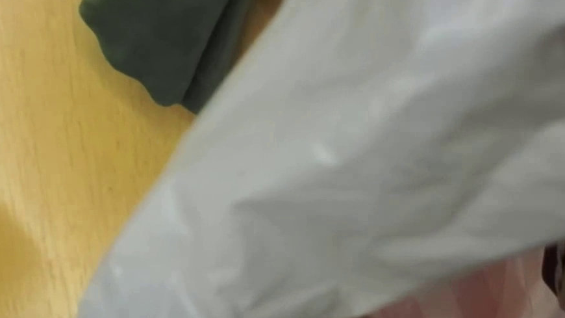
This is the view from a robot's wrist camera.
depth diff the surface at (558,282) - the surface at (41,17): -131 millimeters
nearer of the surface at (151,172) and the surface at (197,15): The surface at (197,15)
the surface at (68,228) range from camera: 282 millimeters
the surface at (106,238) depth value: 282 millimeters
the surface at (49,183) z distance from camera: 281 millimeters
